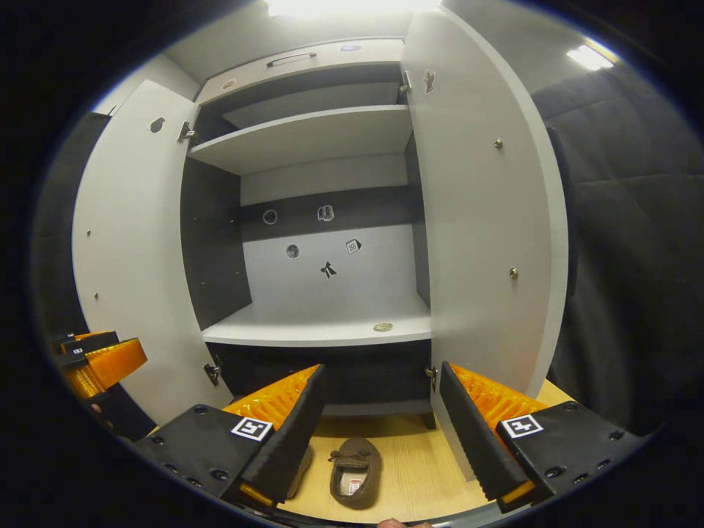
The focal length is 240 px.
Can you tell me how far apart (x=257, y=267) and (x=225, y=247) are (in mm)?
128

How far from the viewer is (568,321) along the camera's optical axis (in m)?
0.58

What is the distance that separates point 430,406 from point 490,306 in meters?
0.34

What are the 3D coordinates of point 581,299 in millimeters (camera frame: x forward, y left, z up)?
(522, -817, -144)

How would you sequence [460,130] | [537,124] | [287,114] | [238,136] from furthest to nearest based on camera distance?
[287,114], [238,136], [460,130], [537,124]

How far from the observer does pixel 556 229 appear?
8.2cm

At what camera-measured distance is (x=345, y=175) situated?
612 millimetres

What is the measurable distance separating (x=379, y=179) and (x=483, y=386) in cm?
61.5

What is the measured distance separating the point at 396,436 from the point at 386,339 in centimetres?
30.1

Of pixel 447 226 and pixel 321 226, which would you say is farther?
pixel 321 226

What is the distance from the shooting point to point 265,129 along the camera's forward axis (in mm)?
375

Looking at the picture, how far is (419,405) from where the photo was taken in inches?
14.29

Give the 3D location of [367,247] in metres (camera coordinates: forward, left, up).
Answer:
(0.630, -0.040, 0.051)

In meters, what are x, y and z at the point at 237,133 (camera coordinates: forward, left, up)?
(0.373, 0.250, 0.305)

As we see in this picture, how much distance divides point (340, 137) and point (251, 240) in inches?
16.18

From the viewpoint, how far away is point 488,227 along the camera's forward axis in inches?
5.91

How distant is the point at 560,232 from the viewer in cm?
8.2

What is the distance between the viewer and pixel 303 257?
0.65m

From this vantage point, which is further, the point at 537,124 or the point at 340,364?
the point at 340,364

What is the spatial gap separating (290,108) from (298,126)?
0.22m

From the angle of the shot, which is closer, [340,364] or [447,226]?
[447,226]

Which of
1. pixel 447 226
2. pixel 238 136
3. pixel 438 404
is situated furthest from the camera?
pixel 238 136

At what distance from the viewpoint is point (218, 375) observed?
399mm
